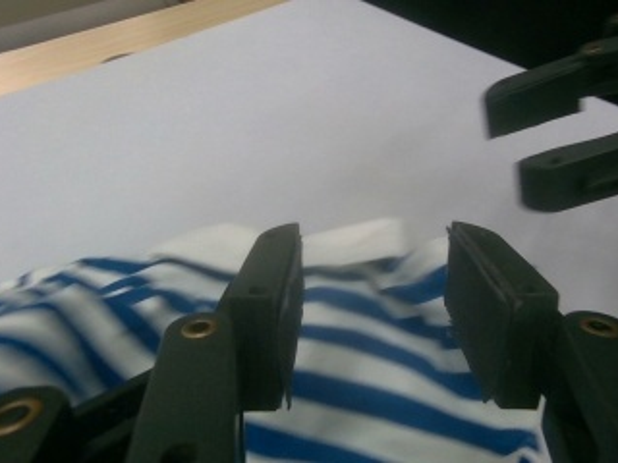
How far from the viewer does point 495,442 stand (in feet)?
0.541

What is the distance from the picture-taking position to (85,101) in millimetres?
299

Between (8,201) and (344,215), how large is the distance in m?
0.181

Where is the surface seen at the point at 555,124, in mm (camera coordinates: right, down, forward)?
(198, -86, 324)

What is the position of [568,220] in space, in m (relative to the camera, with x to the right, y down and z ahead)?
(0.163, -0.007, 0.253)

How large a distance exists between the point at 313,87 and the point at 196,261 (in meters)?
0.182

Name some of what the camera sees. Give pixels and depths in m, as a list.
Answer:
- cloth (360, 338): 0.188 m

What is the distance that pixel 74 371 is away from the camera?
17.5cm

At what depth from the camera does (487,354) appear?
7.4 centimetres

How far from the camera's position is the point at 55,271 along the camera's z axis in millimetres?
204

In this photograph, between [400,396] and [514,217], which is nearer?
[400,396]

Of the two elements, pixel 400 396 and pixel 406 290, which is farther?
pixel 406 290

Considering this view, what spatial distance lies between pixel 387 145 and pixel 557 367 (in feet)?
0.786

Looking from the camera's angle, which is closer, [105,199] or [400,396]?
[400,396]

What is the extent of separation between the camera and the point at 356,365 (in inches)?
7.13

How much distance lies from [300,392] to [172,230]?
10.8 cm

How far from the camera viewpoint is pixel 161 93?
0.311 metres

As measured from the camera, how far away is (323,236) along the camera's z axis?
230mm
